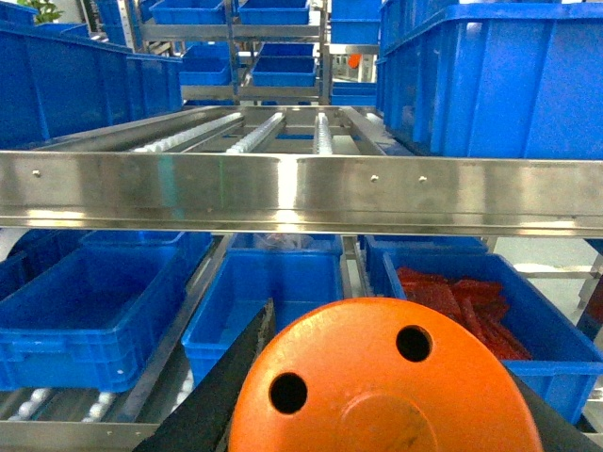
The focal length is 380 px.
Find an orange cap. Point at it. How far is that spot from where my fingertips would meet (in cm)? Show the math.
Where the fingertips would meet: pixel (341, 320), depth ≈ 10.1 cm
Orange cap: pixel (369, 374), depth ≈ 7.0 cm
Ahead = object depth - fingertip depth = 7.0 - 10.1 = -3.1 cm
Right of the fingertips ≈ 0.2 cm
Down from the fingertips ≈ 0.3 cm
Total distance = sqrt(ahead^2 + right^2 + down^2) = sqrt((-3.1)^2 + 0.2^2 + 0.3^2) = 3.1 cm
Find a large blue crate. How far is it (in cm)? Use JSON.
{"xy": [302, 282], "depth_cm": 112.1}
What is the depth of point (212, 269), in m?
1.291
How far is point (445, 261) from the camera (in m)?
1.114
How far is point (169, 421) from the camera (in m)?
0.062
